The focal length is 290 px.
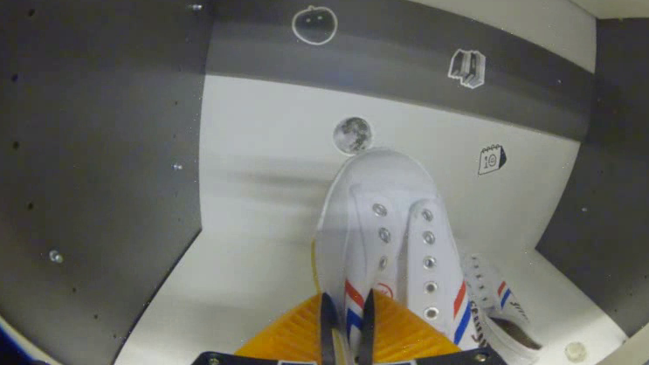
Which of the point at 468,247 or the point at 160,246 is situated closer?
the point at 160,246

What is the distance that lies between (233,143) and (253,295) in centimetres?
18.5

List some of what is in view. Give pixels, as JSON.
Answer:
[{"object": "white shoe", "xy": [383, 227]}, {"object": "dark band", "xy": [391, 52]}]

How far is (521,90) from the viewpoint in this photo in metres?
0.260

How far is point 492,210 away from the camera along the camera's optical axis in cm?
34.2

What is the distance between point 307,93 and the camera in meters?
0.266

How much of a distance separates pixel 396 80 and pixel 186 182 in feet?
0.853

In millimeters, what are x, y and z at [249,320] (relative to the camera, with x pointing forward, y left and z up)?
(228, 72, -150)

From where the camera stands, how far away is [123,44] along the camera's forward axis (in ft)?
0.407

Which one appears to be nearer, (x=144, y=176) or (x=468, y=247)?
(x=144, y=176)

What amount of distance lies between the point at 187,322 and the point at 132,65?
0.807 ft

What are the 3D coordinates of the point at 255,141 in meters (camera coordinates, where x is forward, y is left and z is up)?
(0.290, 0.075, 0.048)

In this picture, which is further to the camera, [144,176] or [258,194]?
[258,194]

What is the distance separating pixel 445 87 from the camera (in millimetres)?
263

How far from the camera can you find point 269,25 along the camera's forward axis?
0.231 metres

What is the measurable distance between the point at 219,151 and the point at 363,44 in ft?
0.661

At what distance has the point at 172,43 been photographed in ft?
0.593

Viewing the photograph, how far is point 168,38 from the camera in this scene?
0.172m
